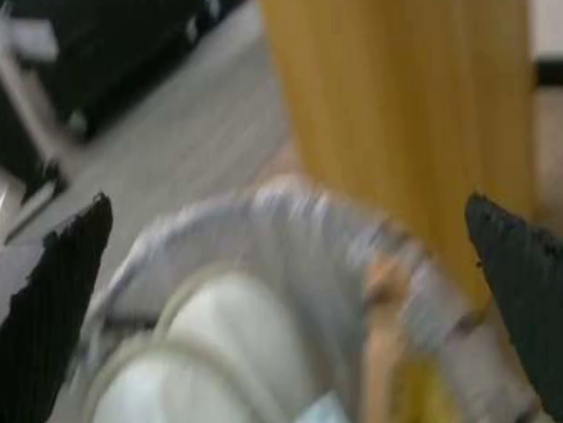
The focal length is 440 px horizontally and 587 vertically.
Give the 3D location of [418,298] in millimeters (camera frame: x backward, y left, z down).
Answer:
(-185, -57, 27)

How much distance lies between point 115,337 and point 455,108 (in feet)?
1.308

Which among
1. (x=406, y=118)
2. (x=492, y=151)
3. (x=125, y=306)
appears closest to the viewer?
(x=125, y=306)

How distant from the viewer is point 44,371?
8.3 cm

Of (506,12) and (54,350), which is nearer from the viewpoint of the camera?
(54,350)

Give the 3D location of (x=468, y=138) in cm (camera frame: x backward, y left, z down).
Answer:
(-51.8, -21.7, -6.4)

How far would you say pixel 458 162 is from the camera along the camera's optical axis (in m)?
0.507

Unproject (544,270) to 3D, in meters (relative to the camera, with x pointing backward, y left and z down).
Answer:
(-0.095, -0.056, 0.009)

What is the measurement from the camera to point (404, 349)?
183mm

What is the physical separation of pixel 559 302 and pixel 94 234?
10.6 cm

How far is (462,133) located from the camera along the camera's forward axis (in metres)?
0.503

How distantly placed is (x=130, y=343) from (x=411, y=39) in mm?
322

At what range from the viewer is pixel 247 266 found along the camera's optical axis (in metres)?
0.278

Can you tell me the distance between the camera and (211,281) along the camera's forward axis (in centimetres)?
27.5

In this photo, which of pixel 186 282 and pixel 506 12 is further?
pixel 506 12

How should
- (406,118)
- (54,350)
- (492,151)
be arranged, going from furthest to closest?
(492,151), (406,118), (54,350)

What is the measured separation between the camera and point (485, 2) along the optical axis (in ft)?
1.665

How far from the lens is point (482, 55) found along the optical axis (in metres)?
0.515

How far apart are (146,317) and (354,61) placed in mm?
226

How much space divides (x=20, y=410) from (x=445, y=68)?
18.30 inches

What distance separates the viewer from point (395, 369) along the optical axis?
7.25 inches

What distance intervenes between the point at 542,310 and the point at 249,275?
0.198 metres
